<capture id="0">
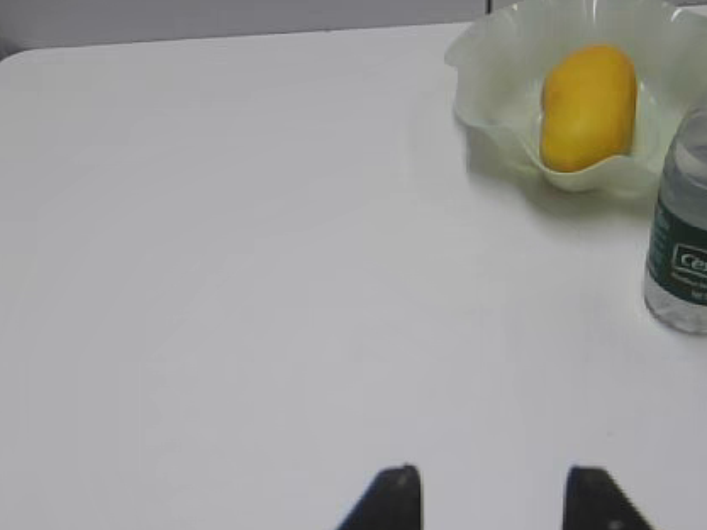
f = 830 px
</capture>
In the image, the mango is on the right.
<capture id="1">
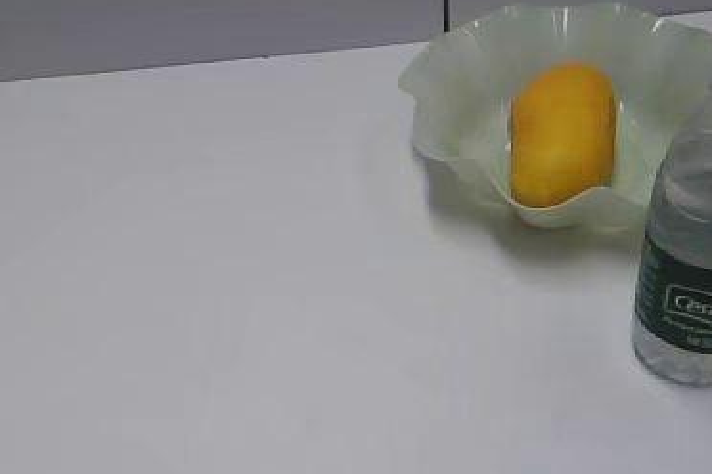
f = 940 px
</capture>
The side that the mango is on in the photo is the right.
